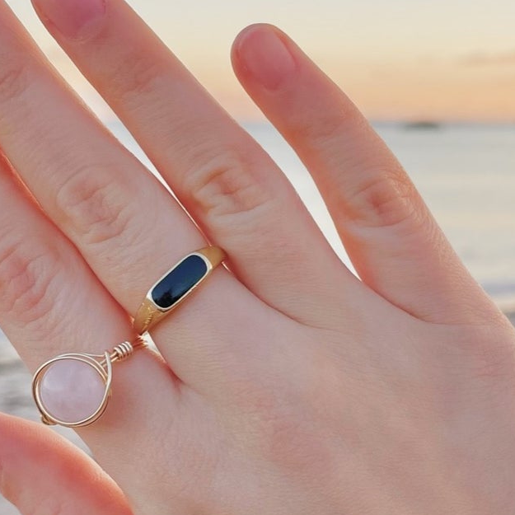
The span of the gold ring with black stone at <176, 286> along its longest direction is 0.022 m.
